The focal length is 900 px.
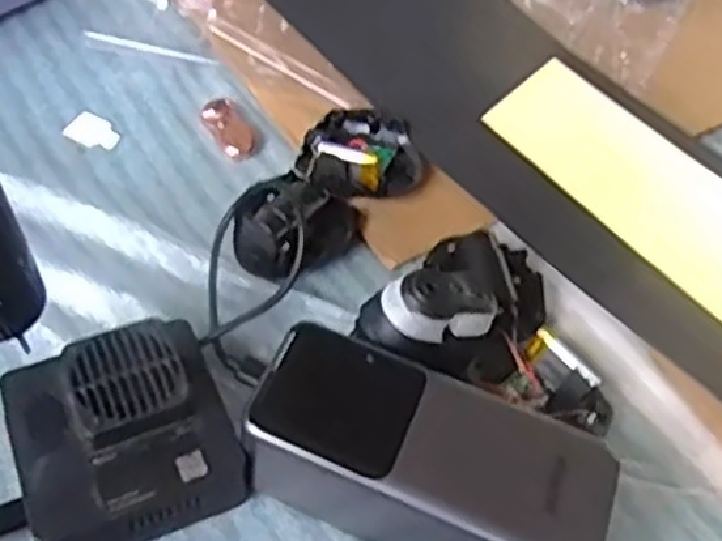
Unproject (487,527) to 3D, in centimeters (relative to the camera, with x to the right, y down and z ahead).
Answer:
(4.2, 8.5, 31.1)

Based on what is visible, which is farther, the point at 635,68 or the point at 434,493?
the point at 635,68

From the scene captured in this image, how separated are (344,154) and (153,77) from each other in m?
0.129

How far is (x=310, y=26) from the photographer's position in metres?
0.498

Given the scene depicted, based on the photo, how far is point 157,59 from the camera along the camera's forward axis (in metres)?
0.497

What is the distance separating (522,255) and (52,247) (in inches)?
8.66

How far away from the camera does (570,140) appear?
18.55 inches

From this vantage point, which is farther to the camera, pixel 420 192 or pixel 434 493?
pixel 420 192

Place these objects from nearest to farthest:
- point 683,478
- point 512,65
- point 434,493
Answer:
point 434,493 → point 683,478 → point 512,65

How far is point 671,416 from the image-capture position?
0.400 m

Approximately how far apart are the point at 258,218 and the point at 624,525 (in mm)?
202

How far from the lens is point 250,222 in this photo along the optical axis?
0.422 metres

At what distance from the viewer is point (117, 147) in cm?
46.8

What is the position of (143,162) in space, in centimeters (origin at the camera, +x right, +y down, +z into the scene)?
(-11.4, -5.7, 46.1)

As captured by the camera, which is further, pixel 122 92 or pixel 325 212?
pixel 122 92

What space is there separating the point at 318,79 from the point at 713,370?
0.250m

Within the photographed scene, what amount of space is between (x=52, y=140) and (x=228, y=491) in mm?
220

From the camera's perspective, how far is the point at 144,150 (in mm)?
465

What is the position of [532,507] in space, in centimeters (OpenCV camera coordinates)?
(5.8, 8.0, 31.6)

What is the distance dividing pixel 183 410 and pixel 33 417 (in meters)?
0.056

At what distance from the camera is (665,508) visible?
373 mm

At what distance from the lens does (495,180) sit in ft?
1.523

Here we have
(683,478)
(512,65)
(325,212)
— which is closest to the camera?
(683,478)
